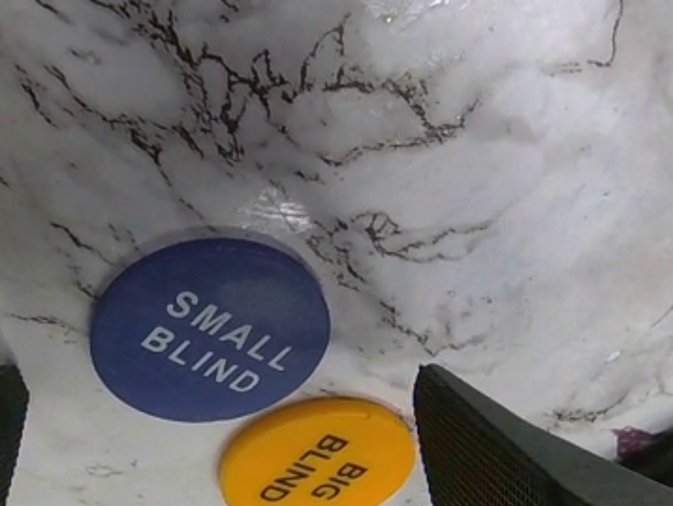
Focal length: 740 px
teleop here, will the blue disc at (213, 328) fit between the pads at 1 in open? No
